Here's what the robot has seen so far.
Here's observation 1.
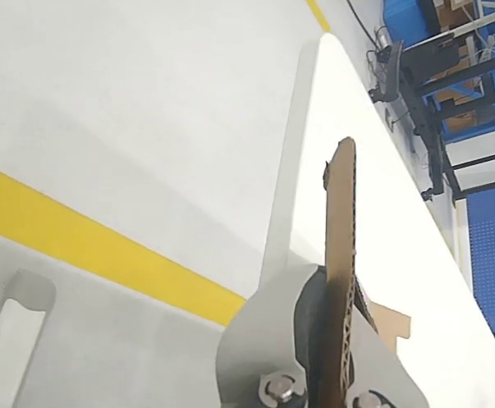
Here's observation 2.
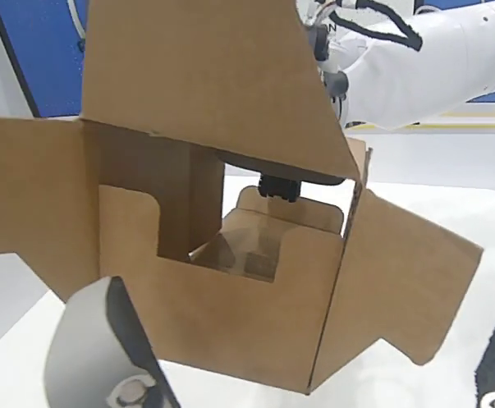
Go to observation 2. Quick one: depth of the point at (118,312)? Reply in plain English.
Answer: Along the camera's viewing axis, the point at (118,312) is 103 mm out.
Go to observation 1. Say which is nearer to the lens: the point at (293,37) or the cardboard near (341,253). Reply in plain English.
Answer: The point at (293,37) and the cardboard near (341,253) differ in depth, and the closer of them is the cardboard near (341,253).
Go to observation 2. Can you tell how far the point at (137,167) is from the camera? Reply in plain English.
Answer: From the lens, the point at (137,167) is about 140 mm away.
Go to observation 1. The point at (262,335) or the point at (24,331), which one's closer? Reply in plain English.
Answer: Depth-wise, of the point at (24,331) and the point at (262,335), the nearer is the point at (262,335).
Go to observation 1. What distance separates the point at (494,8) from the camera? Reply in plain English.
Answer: The image puts the point at (494,8) at a depth of 2494 mm.
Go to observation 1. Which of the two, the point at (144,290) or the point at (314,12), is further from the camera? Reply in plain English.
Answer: Comparing the point at (144,290) with the point at (314,12), the object at greater depth is the point at (314,12).
